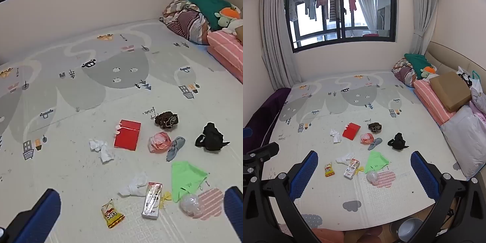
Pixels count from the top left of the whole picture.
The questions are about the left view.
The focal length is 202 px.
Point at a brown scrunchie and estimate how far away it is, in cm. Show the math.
Location: (167, 119)
Opposite edges: (154, 120), (178, 120)
Size in the image = 178 - 154 = 24 px
Physical size ≈ 10.3 cm
Depth = focal length × physical size / size in the image = 202 × 10.3 / 24 = 86.7 cm
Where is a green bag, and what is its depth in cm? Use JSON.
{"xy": [186, 180], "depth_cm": 74.1}
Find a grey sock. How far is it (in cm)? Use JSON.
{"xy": [175, 148], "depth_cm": 80.5}
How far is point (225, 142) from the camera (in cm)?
85.1
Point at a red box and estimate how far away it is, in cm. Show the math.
Location: (127, 134)
Opposite edges: (117, 132), (138, 137)
Size in the image = √((138 - 117)² + (137 - 132)²) = 22 px
Physical size ≈ 8.7 cm
Depth = focal length × physical size / size in the image = 202 × 8.7 / 22 = 79.9 cm
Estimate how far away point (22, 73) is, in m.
1.164
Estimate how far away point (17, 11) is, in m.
1.082
